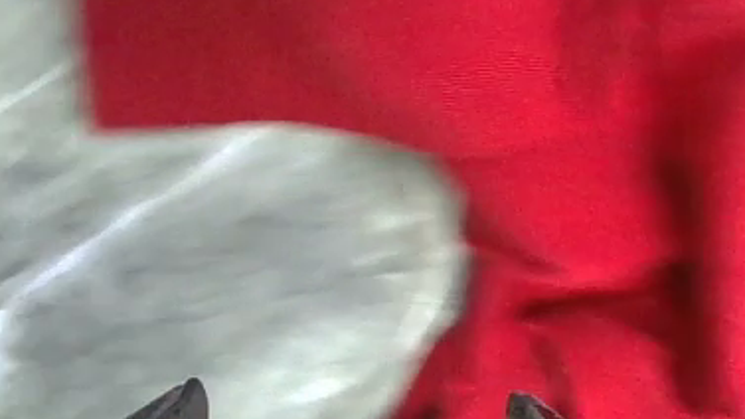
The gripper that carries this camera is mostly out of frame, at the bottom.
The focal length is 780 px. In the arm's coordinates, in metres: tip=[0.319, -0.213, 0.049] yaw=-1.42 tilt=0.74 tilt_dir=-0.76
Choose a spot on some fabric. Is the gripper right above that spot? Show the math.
Fabric: pixel (487, 12)
Spot straight below the gripper: (268, 336)
Error right in the image ≈ 0.043 m
Error up in the image ≈ 0.068 m
Image right, in the arm's axes = (cos(yaw), sin(yaw)) = (cos(-1.42), sin(-1.42)) = (0.150, -0.989)
Image up, in the arm's axes = (-sin(yaw), cos(yaw)) = (0.989, 0.150)
Move = error right · image right + error up · image up = 0.043 · (0.150, -0.989) + 0.068 · (0.989, 0.150) = (0.074, -0.032) m
New position = tip + move = (0.319, -0.213) + (0.074, -0.032) = (0.393, -0.245) m
Distance to move = √(0.074² + (-0.032)²) = 0.081 m
Lined up (within 0.02 m)? 0.081 ≥ 0.02, so no
